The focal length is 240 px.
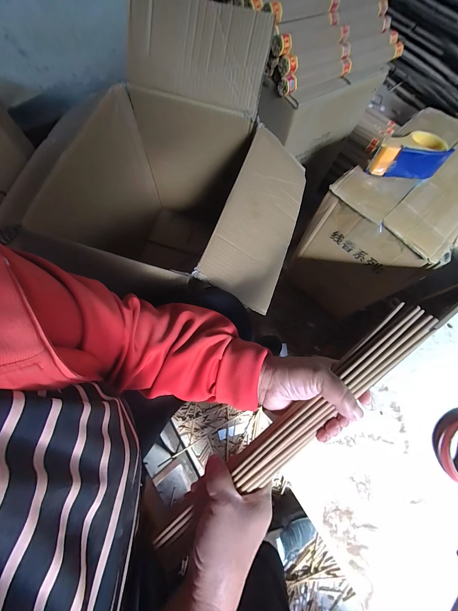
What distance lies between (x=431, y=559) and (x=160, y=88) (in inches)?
35.64

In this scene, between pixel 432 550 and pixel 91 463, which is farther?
pixel 432 550

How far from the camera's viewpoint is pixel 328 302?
2.576 ft

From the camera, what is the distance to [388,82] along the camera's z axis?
117.2 cm

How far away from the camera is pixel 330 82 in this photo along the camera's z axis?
0.536 metres

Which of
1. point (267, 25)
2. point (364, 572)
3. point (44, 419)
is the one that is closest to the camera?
point (44, 419)

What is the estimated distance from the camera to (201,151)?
61.4cm

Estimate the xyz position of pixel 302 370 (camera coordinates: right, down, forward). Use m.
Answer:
(0.075, 0.065, 0.247)

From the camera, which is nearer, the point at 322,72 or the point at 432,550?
the point at 432,550

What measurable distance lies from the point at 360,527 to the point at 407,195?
58.2 cm

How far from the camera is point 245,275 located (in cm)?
43.7

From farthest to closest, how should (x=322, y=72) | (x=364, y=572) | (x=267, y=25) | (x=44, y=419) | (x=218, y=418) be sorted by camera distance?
(x=218, y=418), (x=322, y=72), (x=267, y=25), (x=364, y=572), (x=44, y=419)

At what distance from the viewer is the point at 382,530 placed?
0.297m

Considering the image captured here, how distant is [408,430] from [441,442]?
4.1cm

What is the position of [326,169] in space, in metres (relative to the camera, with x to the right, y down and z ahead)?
(0.362, -0.508, 0.868)

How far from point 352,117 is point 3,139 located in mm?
873

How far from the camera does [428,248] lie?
472 millimetres

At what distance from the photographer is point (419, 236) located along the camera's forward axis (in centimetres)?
47.5

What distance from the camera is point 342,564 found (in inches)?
11.20

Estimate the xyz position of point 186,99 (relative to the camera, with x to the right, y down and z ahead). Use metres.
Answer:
(-0.098, -0.477, 0.529)

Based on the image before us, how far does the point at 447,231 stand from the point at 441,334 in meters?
0.249

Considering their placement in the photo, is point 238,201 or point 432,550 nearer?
point 432,550

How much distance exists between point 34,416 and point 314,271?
774 mm
